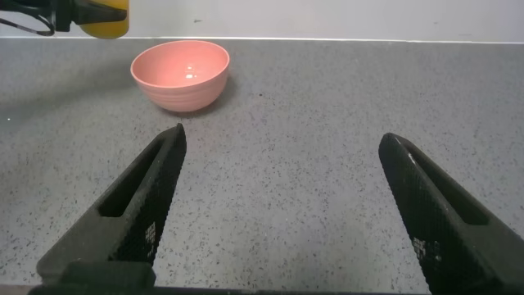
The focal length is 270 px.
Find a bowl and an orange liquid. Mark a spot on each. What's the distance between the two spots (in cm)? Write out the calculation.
Bowl: pixel (178, 70), depth ≈ 45.8 cm
Orange liquid: pixel (111, 29), depth ≈ 38.0 cm
Difference across the image ≈ 8.2 cm
Depth difference = 45.8 - 38.0 = 7.8 cm
Straight-line distance = sqrt(difference across the image^2 + depth difference^2) = sqrt(8.2^2 + 7.8^2) = 11.3 cm
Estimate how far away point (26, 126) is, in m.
0.408
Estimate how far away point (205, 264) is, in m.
0.257
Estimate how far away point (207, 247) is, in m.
0.268
